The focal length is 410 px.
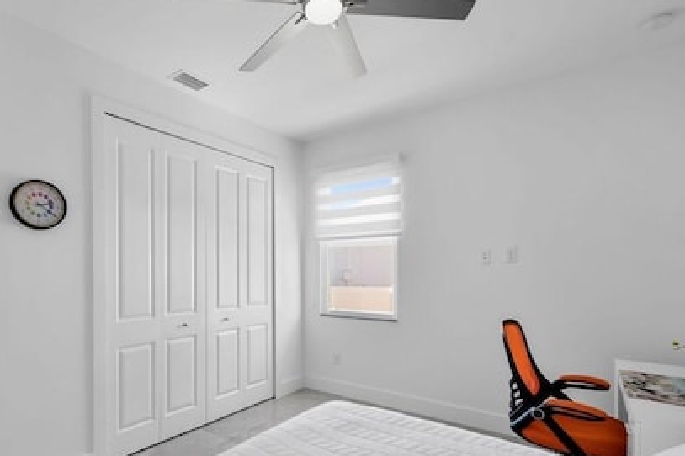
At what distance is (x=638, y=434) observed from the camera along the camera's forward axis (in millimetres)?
1929

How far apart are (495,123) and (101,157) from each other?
3013 mm

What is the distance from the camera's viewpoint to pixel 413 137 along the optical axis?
3954mm

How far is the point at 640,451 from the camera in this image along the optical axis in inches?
75.9

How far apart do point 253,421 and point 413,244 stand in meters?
2.14

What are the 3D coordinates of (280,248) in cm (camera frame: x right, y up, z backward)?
(-69, -23, -419)

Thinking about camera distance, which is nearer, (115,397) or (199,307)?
(115,397)

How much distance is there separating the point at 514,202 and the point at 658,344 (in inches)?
51.8

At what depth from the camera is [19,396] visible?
1965 millimetres

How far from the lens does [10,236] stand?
203cm

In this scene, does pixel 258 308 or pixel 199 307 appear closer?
pixel 199 307

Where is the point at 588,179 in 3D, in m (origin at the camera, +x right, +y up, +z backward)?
(1.69, 0.32, -3.26)

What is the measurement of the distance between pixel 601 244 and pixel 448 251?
105 centimetres

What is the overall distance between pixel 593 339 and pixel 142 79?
12.3 feet

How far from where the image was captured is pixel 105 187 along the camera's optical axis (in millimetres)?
2541

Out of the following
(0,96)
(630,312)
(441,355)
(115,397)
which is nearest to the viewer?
(0,96)

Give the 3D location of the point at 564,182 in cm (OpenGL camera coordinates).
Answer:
(158, 30, -333)

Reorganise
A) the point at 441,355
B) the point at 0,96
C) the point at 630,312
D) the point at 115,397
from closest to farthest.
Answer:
the point at 0,96, the point at 115,397, the point at 630,312, the point at 441,355

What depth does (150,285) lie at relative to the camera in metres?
2.82

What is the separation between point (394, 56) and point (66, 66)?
6.98 ft

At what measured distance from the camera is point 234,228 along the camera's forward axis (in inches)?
143

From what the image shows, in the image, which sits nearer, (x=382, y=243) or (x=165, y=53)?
(x=165, y=53)

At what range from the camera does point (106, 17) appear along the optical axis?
88.6 inches
